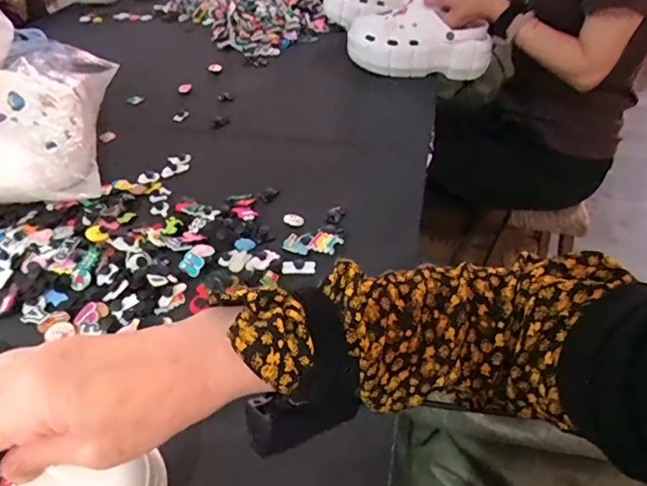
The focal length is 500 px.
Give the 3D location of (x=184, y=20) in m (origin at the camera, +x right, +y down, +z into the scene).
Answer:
(-0.358, -0.573, 1.281)

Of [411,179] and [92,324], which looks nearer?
[92,324]

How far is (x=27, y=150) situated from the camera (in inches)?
23.36

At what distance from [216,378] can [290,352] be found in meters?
0.039

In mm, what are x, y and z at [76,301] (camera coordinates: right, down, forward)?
(-244, 57, 491)

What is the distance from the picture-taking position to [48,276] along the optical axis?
51.2cm

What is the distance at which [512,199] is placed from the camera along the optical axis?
144.6cm

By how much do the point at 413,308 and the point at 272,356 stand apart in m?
0.090

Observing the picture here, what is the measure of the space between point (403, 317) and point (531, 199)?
4.112ft

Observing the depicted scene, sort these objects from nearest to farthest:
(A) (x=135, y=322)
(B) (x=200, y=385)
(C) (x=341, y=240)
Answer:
(B) (x=200, y=385), (A) (x=135, y=322), (C) (x=341, y=240)

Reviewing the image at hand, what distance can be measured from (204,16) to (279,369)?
4.191 ft

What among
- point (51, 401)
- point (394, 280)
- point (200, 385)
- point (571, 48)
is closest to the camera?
point (51, 401)

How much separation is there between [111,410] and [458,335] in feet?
0.617

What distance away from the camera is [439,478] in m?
0.751

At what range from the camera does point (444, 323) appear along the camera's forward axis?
0.296 meters

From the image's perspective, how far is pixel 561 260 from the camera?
299 mm

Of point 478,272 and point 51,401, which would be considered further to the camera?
point 478,272

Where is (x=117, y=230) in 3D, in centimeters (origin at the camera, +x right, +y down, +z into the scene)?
(-23.6, -1.4, 56.9)

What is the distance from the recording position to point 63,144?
631 mm

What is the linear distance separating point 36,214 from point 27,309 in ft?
0.539

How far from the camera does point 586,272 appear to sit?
299 millimetres

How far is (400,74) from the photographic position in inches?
38.05

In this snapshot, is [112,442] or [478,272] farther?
[478,272]
